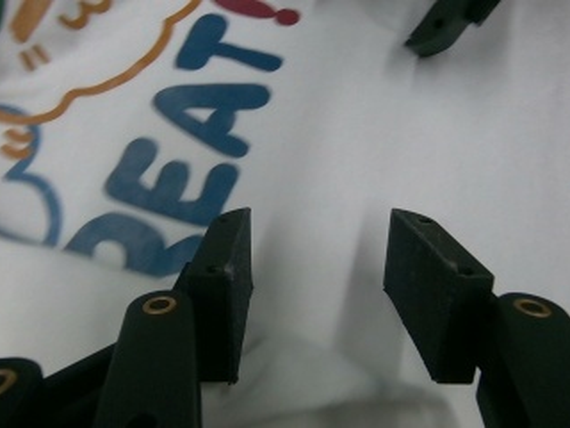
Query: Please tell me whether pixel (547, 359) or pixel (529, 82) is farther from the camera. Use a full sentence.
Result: In this photo, of pixel (547, 359) and pixel (529, 82), the more distant one is pixel (529, 82).
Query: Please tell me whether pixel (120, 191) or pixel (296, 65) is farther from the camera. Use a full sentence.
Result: In this photo, of pixel (120, 191) and pixel (296, 65), the more distant one is pixel (296, 65).
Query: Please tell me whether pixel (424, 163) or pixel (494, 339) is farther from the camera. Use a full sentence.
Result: In this photo, of pixel (424, 163) and pixel (494, 339), the more distant one is pixel (424, 163).
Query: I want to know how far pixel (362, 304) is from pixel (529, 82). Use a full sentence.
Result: The segment joining pixel (362, 304) and pixel (529, 82) has a length of 108 mm.
